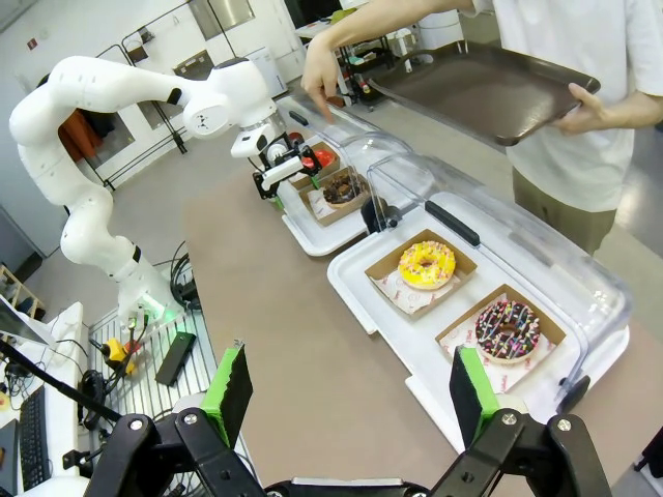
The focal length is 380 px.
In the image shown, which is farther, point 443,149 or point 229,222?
point 443,149

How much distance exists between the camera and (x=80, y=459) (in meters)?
0.673

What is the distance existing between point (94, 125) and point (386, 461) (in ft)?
14.390

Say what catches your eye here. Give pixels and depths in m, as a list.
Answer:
- yellow donut (427, 264): 0.609 m
- sprinkled chocolate donut (507, 329): 0.471 m

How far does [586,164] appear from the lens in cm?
56.6

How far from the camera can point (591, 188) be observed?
0.600 metres

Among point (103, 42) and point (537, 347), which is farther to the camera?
point (103, 42)

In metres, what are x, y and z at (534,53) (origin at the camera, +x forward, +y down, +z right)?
(0.510, -0.348, 0.345)

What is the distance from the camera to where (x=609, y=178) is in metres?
0.567

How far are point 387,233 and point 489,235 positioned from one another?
0.303 metres

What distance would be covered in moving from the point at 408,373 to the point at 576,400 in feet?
0.798

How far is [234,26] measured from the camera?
3.551m

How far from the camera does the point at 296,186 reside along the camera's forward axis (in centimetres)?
92.0

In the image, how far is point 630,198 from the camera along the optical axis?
61.55 inches

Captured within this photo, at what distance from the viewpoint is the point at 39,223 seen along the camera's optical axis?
342.2cm

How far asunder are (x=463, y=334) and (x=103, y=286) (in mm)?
2948

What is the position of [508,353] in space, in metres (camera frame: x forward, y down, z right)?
(0.452, 0.128, 0.234)

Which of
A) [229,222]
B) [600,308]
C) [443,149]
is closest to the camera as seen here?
[600,308]
